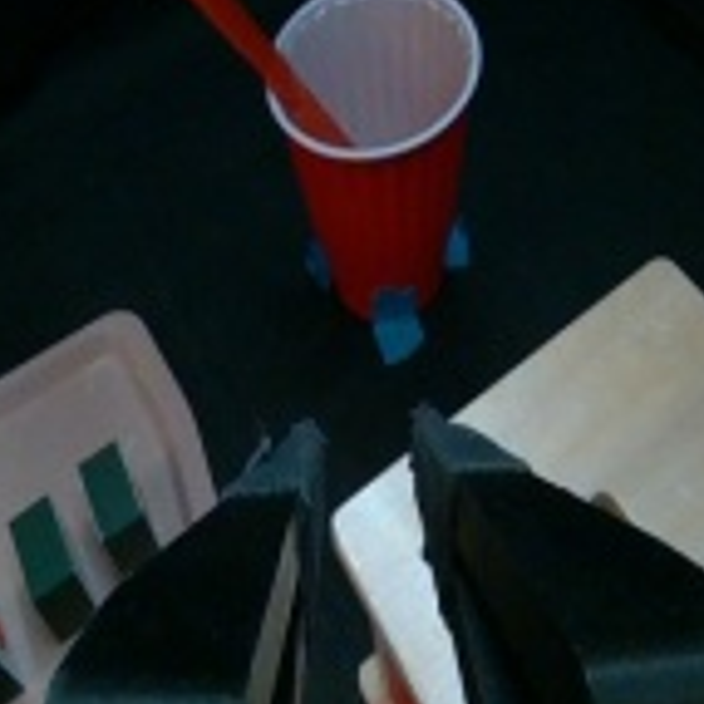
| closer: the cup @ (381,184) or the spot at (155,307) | The cup @ (381,184) |
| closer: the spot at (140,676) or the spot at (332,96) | The spot at (140,676) |
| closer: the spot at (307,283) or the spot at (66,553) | The spot at (66,553) |
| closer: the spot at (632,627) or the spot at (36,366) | The spot at (632,627) |
